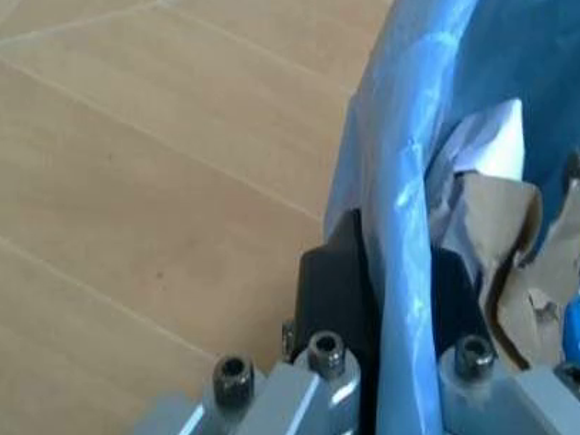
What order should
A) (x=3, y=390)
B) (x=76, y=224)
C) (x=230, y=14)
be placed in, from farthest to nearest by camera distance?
(x=230, y=14) → (x=76, y=224) → (x=3, y=390)

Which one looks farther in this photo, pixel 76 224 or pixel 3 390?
pixel 76 224

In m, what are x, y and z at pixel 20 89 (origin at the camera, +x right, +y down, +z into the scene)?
(-0.294, -0.105, 0.540)

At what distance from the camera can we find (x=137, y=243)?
0.465 meters

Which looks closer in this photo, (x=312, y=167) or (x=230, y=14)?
(x=312, y=167)

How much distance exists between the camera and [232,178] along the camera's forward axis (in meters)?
0.499

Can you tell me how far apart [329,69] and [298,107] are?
6.3 centimetres

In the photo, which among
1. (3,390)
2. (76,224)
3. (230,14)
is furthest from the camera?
(230,14)

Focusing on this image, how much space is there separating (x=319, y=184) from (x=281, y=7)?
21.4cm

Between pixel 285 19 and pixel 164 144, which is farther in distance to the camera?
pixel 285 19

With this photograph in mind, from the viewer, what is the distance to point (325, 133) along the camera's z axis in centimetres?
52.9

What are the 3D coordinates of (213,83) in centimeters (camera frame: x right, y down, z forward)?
(-8.8, -11.6, 55.3)

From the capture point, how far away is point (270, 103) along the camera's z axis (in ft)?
1.782

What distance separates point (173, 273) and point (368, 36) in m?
0.335

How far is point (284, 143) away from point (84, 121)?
21.5 cm

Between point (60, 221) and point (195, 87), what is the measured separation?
180mm

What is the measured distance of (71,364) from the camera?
41.6cm

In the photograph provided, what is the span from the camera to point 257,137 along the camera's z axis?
523 millimetres

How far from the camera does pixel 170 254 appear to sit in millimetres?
461

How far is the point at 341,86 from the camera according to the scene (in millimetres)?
558

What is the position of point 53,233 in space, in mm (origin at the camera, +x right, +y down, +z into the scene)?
(-226, 12, 467)

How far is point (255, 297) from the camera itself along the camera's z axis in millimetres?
444

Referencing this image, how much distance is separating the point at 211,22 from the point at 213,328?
0.307 m
